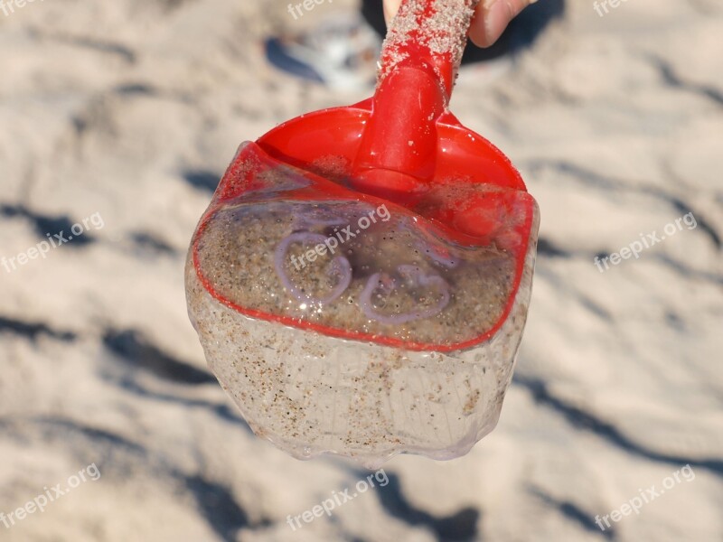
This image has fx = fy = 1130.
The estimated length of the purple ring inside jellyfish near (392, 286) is 3.3 centimeters.
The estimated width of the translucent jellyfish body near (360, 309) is 12.6 centimeters.
